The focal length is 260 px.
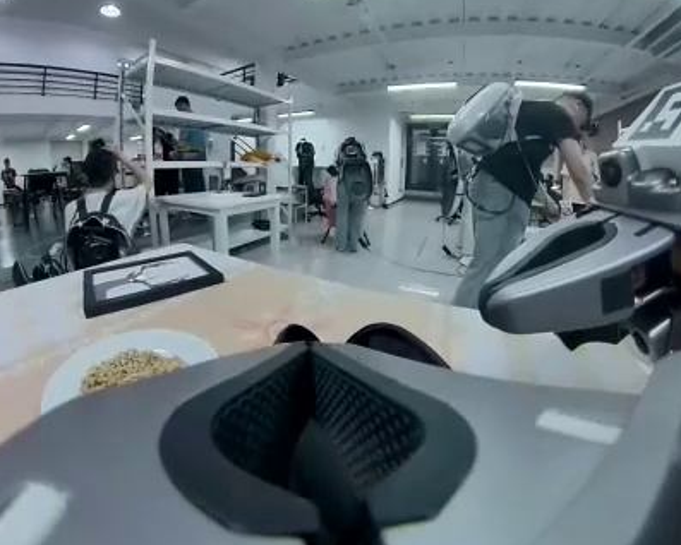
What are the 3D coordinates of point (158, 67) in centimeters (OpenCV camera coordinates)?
(-136.2, -150.3, 125.9)

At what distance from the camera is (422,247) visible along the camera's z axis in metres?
3.201

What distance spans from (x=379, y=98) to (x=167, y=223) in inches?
169.95

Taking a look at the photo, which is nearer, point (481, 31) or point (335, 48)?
point (481, 31)

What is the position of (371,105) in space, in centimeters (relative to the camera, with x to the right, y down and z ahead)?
(65.3, -305.8, 415.6)

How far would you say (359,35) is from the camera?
2.475m

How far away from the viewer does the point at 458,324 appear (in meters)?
0.306

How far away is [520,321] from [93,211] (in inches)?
59.12

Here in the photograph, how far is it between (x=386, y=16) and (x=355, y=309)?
132.81 inches

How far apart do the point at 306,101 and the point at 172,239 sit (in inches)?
143.78

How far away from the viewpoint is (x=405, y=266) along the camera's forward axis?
2.681 m

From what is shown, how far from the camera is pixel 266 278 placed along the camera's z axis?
403 millimetres

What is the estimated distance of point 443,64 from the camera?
303.1 centimetres

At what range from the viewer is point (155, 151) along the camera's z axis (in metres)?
1.617

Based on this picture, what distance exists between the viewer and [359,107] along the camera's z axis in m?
4.200

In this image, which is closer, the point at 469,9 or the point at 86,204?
the point at 86,204

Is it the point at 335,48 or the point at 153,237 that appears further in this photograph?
the point at 335,48
